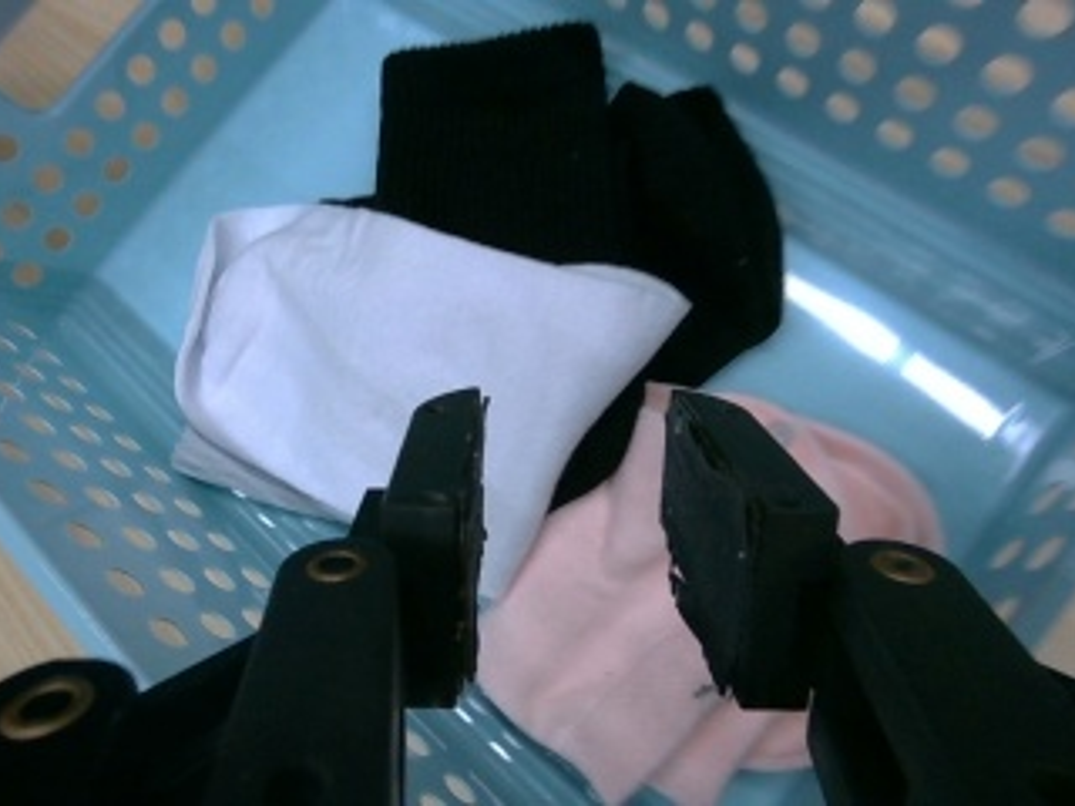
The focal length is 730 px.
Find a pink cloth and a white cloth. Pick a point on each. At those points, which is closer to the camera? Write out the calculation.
Pink cloth: pixel (592, 656), depth ≈ 17.4 cm
White cloth: pixel (364, 314), depth ≈ 19.5 cm
Depths: 17.4 < 19.5
Answer: pink cloth
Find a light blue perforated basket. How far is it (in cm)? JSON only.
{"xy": [989, 142], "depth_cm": 16.6}
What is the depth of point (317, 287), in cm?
20.4
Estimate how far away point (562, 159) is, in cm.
20.3
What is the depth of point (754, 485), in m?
0.08
